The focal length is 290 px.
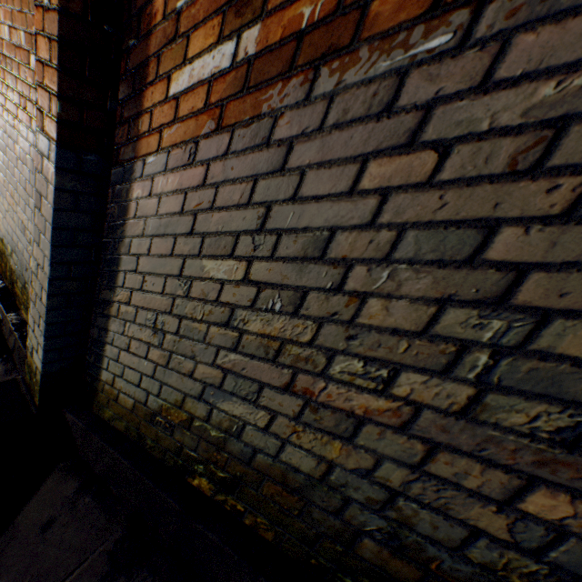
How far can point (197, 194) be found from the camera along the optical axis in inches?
41.7

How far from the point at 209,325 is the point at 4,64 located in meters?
2.78

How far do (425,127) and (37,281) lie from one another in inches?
75.5

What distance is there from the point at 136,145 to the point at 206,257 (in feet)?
2.09

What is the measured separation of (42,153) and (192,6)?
0.94m

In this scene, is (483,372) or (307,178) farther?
(307,178)

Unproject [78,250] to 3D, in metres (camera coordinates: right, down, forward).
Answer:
(-1.08, -0.21, 1.48)

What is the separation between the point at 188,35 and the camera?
974mm

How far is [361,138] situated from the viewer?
69cm

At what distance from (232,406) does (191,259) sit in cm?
58

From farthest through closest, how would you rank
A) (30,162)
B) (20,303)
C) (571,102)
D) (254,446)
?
(20,303)
(30,162)
(254,446)
(571,102)

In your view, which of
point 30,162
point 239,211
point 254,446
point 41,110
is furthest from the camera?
point 30,162

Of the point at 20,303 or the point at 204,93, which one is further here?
the point at 20,303

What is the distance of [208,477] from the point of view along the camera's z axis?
1201 millimetres

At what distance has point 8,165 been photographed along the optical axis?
2422mm

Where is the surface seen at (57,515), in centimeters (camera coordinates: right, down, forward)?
(-113, 108, 141)

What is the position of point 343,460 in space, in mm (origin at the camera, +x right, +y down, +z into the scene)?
(147, 478, 819)

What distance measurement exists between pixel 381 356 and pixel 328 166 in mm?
500

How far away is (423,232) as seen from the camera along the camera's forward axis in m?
0.64

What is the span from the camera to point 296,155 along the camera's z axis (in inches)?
31.6

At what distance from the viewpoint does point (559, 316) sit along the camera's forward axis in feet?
1.73

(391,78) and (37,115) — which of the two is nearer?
(391,78)

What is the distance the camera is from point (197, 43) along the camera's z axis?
3.14 ft
